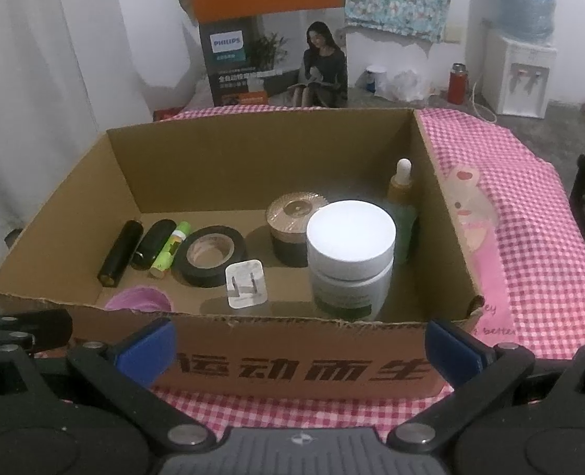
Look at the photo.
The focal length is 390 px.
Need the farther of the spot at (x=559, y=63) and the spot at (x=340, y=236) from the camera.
The spot at (x=559, y=63)
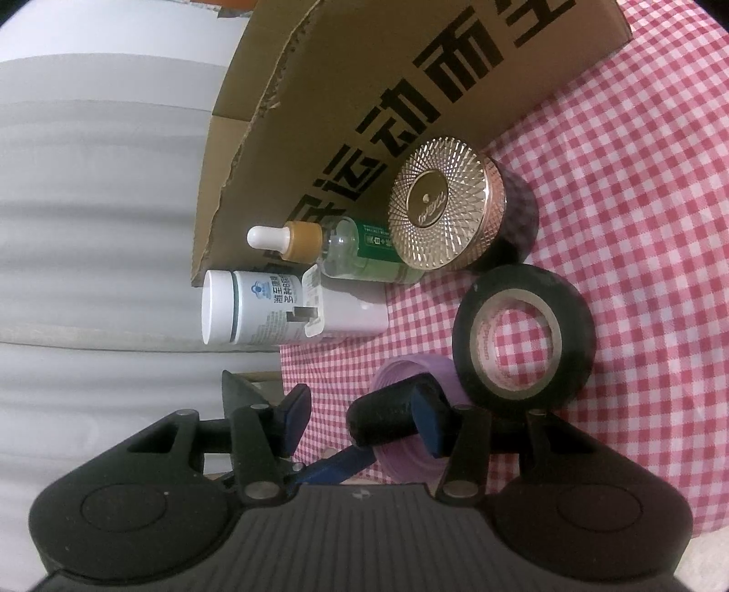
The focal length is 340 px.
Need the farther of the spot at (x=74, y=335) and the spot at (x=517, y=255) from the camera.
The spot at (x=74, y=335)
